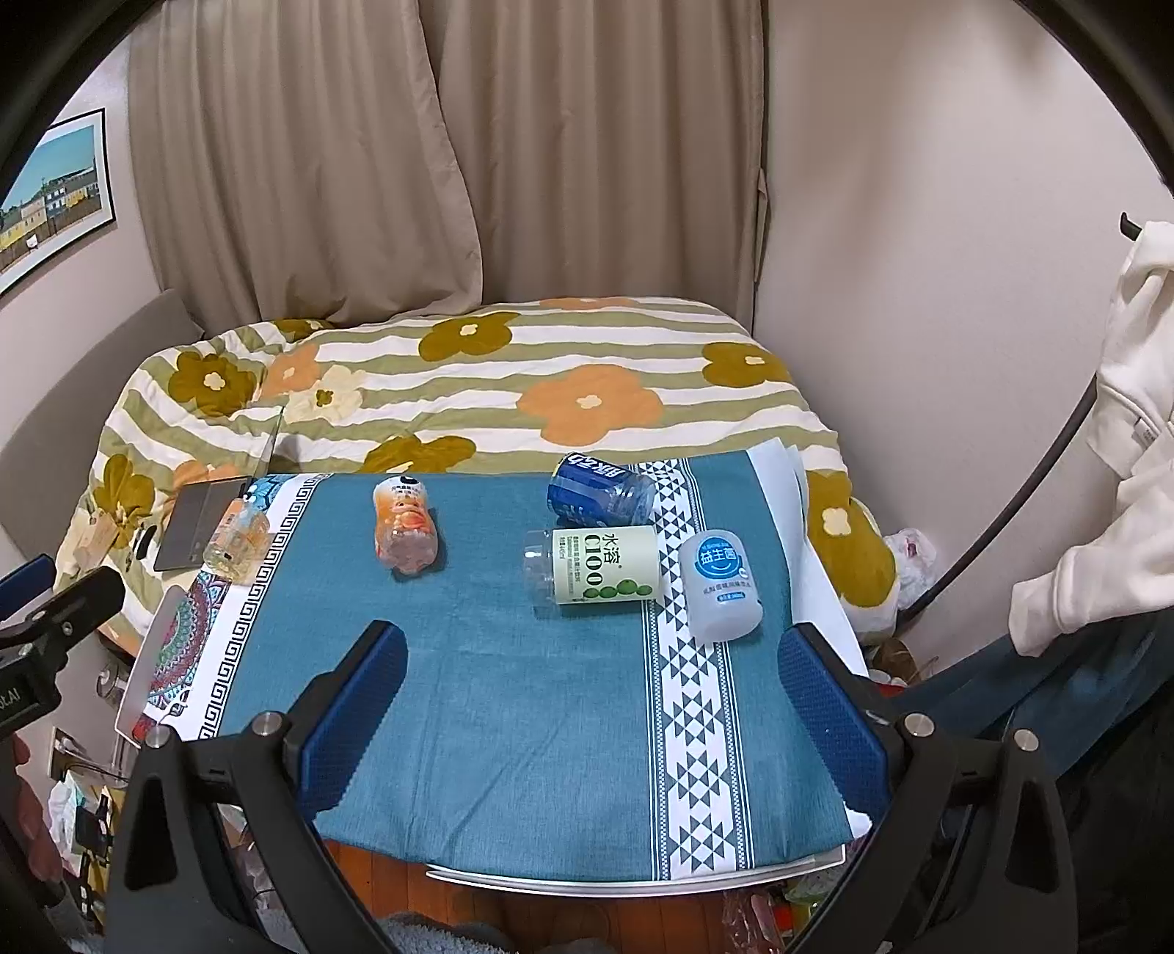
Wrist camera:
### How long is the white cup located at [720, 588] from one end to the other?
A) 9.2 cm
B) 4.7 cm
A

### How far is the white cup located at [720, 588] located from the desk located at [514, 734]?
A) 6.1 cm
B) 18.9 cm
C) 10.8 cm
B

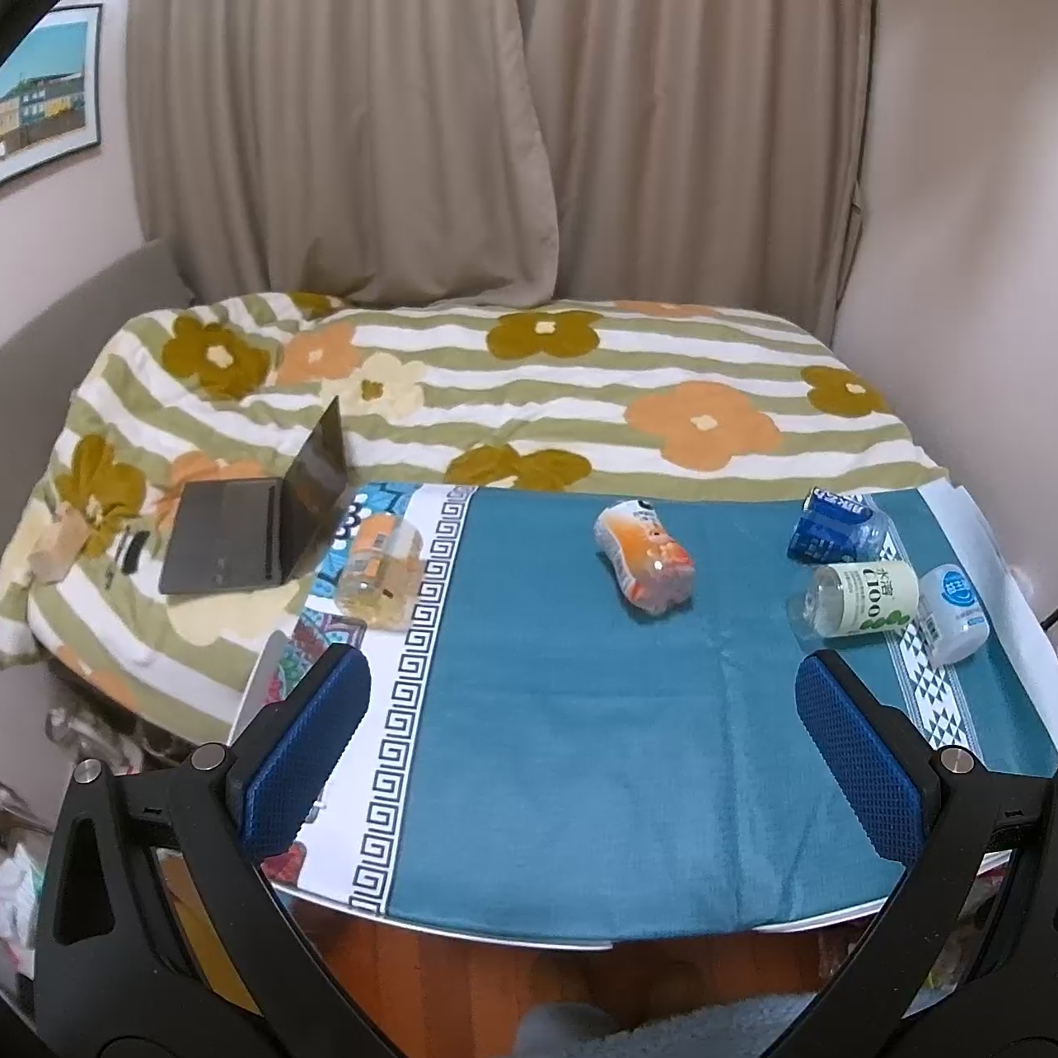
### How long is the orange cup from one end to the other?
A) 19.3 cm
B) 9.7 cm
B

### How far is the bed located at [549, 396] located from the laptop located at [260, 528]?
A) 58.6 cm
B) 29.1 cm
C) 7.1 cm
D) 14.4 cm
A

